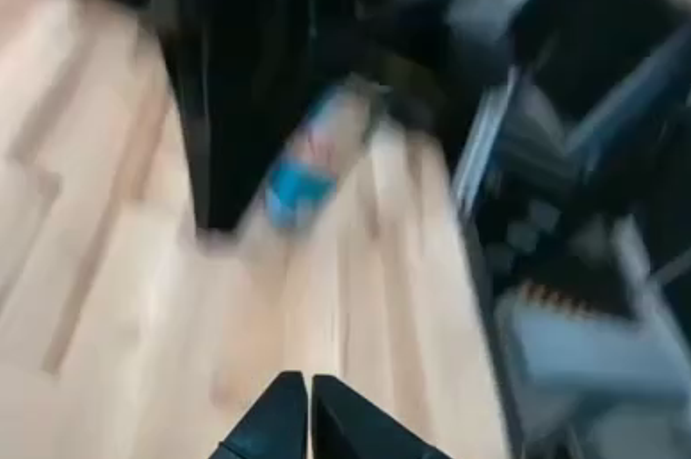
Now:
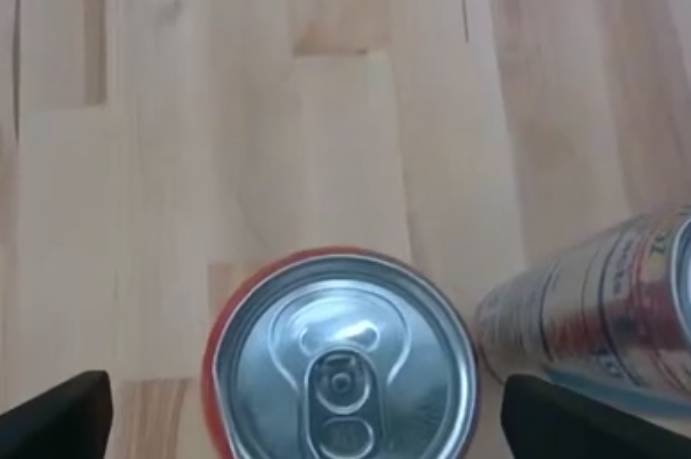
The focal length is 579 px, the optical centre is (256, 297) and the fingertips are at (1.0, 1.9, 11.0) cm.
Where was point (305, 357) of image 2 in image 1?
out of view
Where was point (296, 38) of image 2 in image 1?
[214, 391]
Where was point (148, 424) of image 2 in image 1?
out of view
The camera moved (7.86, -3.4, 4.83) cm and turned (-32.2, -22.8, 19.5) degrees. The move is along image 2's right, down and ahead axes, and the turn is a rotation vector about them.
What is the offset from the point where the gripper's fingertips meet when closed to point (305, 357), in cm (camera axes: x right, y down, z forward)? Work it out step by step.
Match in image 1: out of view, so can't triangulate
Depth ≈ 11.9 cm
Right of the camera = (x - centre x) × depth / focal length = (305 - 256) × 11.9 / 579 = 1.0 cm
Down from the camera = (y - centre y) × depth / focal length = (357 - 297) × 11.9 / 579 = 1.2 cm
From the fingertips = (right, down, depth) - fingertips = (1.0, 1.2, 11.9) - (1.0, 1.9, 11.0) = (0.0, -0.7, 0.9) cm
Between the fingers? maybe
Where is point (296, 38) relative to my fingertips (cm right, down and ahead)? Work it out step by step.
Match in image 1: (214, 391)
Lens distortion: small
Without the rotation = (214, 391) rotated by (32.2, 22.8, -19.5) degrees = (436, 14)
Shift in x = 436 - 296 = 140 px
Pixels from centre = 436 - 256 = 180 px
Depth = (focal length × move right - pixels from centre × move ahead) / shift = (579 × 7.86 - 180 × 4.83) / 140 = (4550.94 - 869.4) / 140 = 3681.54 / 140 = 26.3 cm
Right of the camera = (x - centre x) × depth / focal length = (296 - 256) × 26.3 / 579 = 1.8 cm
Down from the camera = (y - centre y) × depth / focal length = (38 - 297) × 26.3 / 579 = -11.8 cm
From the fingertips = (right, down, depth) - fingertips = (1.8, -11.8, 26.3) - (1.0, 1.9, 11.0) = (0.8, -13.7, 15.3) cm
Between the fingers? no
